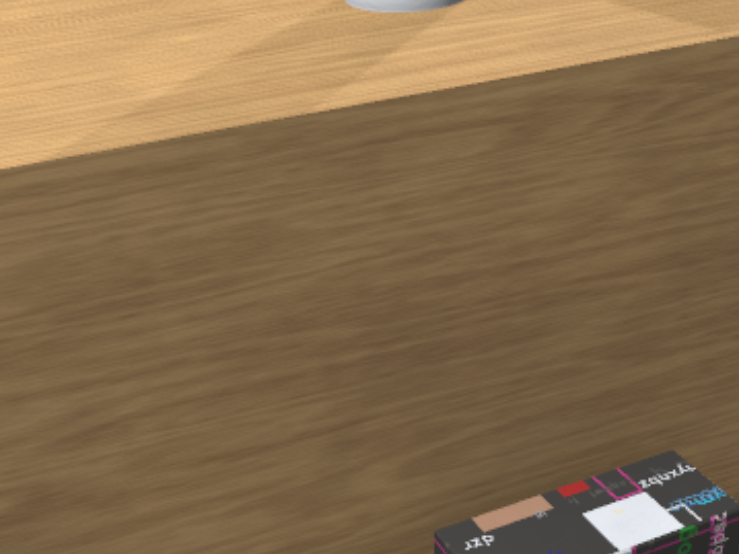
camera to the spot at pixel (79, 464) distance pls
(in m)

0.345

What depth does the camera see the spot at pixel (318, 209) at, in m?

0.340

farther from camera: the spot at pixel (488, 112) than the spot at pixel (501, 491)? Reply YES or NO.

NO

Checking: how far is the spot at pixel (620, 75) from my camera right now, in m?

0.358

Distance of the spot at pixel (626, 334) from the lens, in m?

0.400

